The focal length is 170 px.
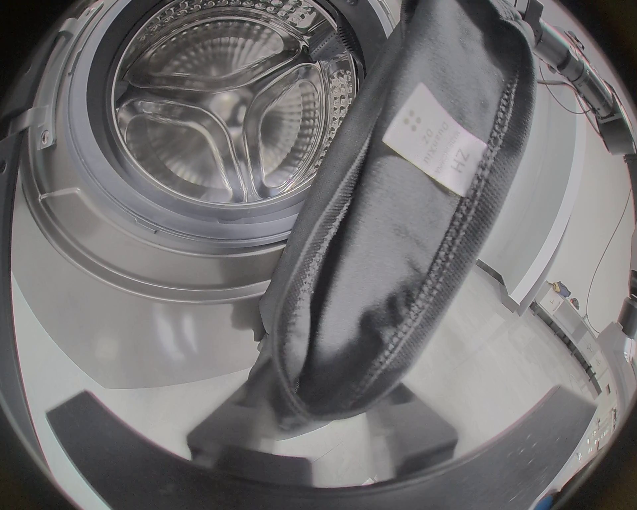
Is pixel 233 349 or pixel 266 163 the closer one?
pixel 233 349

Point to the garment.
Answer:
(398,233)

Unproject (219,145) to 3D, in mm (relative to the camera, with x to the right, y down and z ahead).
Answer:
(-220, -242, 309)

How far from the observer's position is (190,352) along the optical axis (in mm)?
189

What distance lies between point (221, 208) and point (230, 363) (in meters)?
0.26

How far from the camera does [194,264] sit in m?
0.14

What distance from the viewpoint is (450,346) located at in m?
0.51

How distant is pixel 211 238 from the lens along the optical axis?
138 millimetres

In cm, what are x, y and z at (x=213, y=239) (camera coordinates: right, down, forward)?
(-9.4, -1.4, 13.9)

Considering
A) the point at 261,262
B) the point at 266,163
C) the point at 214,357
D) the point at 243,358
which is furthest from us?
the point at 266,163

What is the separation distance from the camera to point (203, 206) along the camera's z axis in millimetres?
173

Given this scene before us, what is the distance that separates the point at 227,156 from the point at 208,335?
0.37 metres

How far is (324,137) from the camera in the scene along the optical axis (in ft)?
1.34

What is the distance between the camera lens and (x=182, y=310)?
0.497 ft

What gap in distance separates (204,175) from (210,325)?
1.101 ft

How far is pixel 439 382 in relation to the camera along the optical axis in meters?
0.37

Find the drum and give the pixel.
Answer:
(212,133)

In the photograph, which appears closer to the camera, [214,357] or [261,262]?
[261,262]

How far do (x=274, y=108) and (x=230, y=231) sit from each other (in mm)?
367
